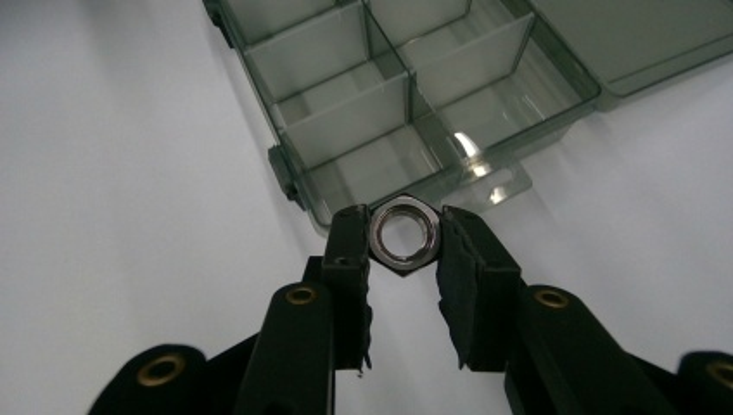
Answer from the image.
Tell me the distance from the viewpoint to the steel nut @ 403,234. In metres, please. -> 0.187 m
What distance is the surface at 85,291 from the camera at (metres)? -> 0.195 m
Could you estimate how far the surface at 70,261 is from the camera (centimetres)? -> 20.1 cm
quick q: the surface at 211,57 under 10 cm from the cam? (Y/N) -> N
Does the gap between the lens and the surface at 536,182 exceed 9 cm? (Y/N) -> Y
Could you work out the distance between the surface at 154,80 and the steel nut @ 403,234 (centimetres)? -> 18.4 cm
